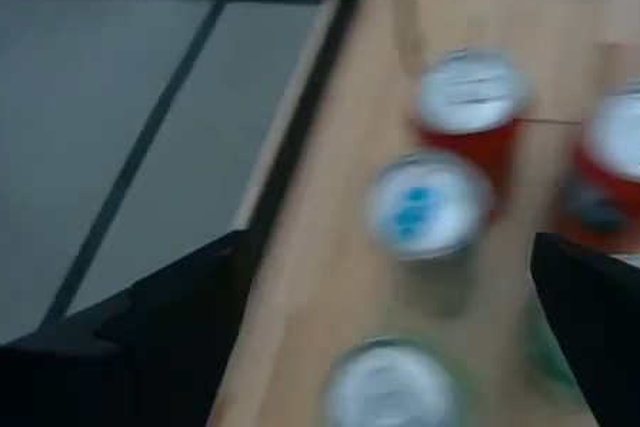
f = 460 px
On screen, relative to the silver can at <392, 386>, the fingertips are higher.
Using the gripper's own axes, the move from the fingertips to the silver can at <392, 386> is 0.1 inches to the right, 3.1 inches down and 1.6 inches forward.
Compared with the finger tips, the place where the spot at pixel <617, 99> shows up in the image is higher.
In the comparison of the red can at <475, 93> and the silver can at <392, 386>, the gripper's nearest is the silver can.
